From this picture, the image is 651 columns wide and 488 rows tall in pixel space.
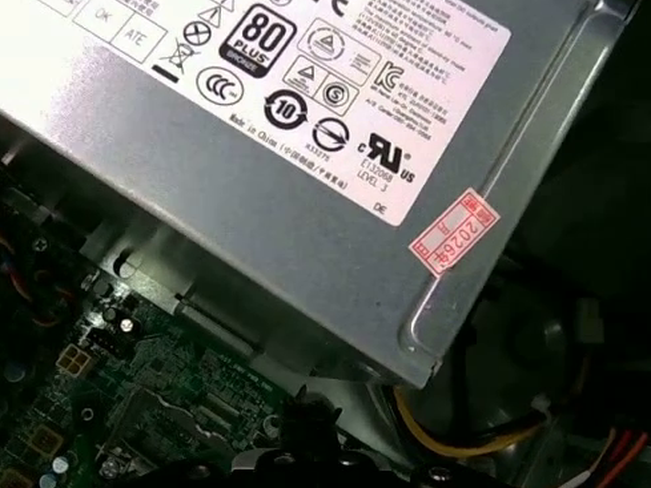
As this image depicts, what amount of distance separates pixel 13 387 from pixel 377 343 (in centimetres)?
17.8

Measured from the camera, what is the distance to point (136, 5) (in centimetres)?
8.5

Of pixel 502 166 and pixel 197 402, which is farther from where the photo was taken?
pixel 197 402

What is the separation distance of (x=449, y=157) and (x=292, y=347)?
0.236 ft

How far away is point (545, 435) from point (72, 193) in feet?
0.702

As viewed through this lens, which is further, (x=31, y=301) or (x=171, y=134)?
(x=31, y=301)

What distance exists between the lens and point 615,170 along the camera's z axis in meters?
0.166

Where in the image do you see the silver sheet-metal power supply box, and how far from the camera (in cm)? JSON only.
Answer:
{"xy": [258, 197], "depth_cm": 8.1}

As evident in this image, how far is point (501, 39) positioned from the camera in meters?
0.095

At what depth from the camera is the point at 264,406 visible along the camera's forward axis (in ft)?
0.689

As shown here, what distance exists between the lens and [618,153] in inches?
6.31

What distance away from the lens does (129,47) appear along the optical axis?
83mm

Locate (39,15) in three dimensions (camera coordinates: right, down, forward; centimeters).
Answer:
(-4.6, -3.7, 8.2)

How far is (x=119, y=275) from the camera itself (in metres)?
0.217

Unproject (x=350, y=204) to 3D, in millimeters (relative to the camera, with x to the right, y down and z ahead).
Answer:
(4, -6, 83)

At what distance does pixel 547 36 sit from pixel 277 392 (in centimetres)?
16.2

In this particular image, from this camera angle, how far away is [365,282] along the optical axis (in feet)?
0.266

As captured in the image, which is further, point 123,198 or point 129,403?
point 129,403
